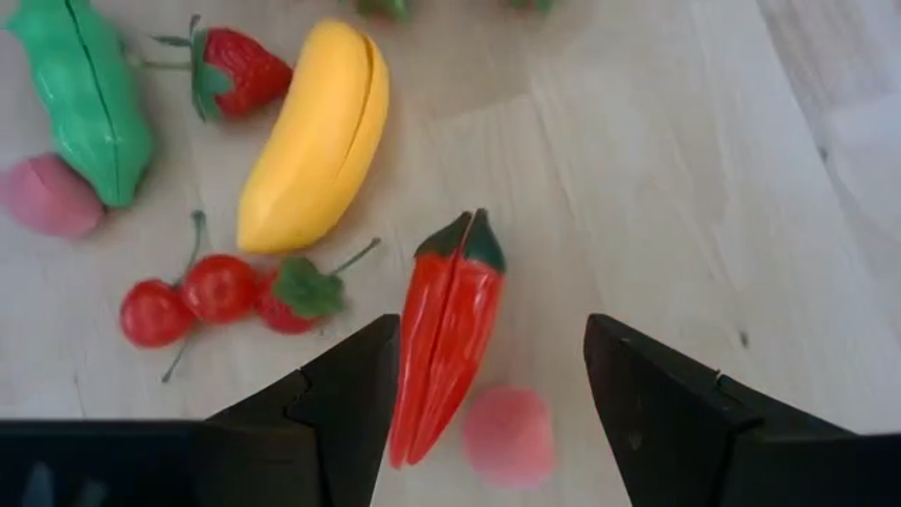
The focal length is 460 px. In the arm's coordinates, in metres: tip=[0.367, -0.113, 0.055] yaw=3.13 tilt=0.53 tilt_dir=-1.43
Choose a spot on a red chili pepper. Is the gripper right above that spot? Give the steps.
Red chili pepper: pixel (449, 331)
Spot straight below the gripper: (498, 338)
Gap right in the image ≈ -0.015 m
Gap up in the image ≈ 0.002 m
Image right, in the arm's axes = (cos(yaw), sin(yaw)) = (cos(3.13), sin(3.13)) = (-1.000, 0.012)
Image up, in the arm's axes = (-sin(yaw), cos(yaw)) = (-0.012, -1.000)
Move = gap right · image right + gap up · image up = -0.015 · (-1.000, 0.012) + 0.002 · (-0.012, -1.000) = (0.015, -0.002) m
Target = tip + move = (0.367, -0.113) + (0.015, -0.002) = (0.382, -0.115) m
Length of the move = √(0.015² + (-0.002)²) = 0.015 m
Lined up (within 0.02 m)? 0.015 < 0.02, so yes
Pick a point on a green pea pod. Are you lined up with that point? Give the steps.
Green pea pod: pixel (86, 92)
Spot straight below the gripper: (498, 338)
Gap right in the image ≈ -0.149 m
Gap up in the image ≈ 0.089 m
Image right, in the arm's axes = (cos(yaw), sin(yaw)) = (cos(3.13), sin(3.13)) = (-1.000, 0.012)
Image up, in the arm's axes = (-sin(yaw), cos(yaw)) = (-0.012, -1.000)
Move = gap right · image right + gap up · image up = -0.149 · (-1.000, 0.012) + 0.089 · (-0.012, -1.000) = (0.148, -0.091) m
Target = tip + move = (0.367, -0.113) + (0.148, -0.091) = (0.515, -0.204) m
Length of the move = √(0.148² + (-0.091)²) = 0.174 m
Lined up (within 0.02 m)? 0.174 ≥ 0.02, so no
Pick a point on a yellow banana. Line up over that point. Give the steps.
Yellow banana: pixel (317, 134)
Spot straight below the gripper: (498, 338)
Gap right in the image ≈ -0.059 m
Gap up in the image ≈ 0.067 m
Image right, in the arm's axes = (cos(yaw), sin(yaw)) = (cos(3.13), sin(3.13)) = (-1.000, 0.012)
Image up, in the arm's axes = (-sin(yaw), cos(yaw)) = (-0.012, -1.000)
Move = gap right · image right + gap up · image up = -0.059 · (-1.000, 0.012) + 0.067 · (-0.012, -1.000) = (0.058, -0.068) m
Target = tip + move = (0.367, -0.113) + (0.058, -0.068) = (0.425, -0.181) m
Length of the move = √(0.058² + (-0.068)²) = 0.089 m
Already lined up (within 0.02 m)? 0.089 ≥ 0.02, so no
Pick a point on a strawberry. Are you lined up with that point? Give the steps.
Strawberry: pixel (241, 73)
Spot straight below the gripper: (498, 338)
Gap right in the image ≈ -0.091 m
Gap up in the image ≈ 0.095 m
Image right, in the arm's axes = (cos(yaw), sin(yaw)) = (cos(3.13), sin(3.13)) = (-1.000, 0.012)
Image up, in the arm's axes = (-sin(yaw), cos(yaw)) = (-0.012, -1.000)
Move = gap right · image right + gap up · image up = -0.091 · (-1.000, 0.012) + 0.095 · (-0.012, -1.000) = (0.090, -0.096) m
Target = tip + move = (0.367, -0.113) + (0.090, -0.096) = (0.457, -0.209) m
Length of the move = √(0.090² + (-0.096)²) = 0.132 m
Lined up (within 0.02 m)? 0.132 ≥ 0.02, so no
